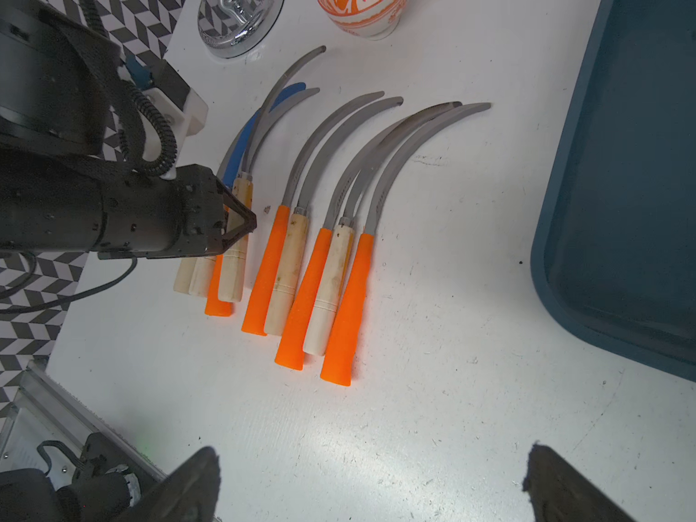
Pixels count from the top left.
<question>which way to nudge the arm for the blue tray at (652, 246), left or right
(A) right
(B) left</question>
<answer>(A) right</answer>
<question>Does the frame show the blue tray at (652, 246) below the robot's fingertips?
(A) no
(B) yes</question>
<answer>(A) no</answer>
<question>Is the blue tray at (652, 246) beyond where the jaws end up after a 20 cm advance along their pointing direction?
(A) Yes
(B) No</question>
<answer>(B) No</answer>
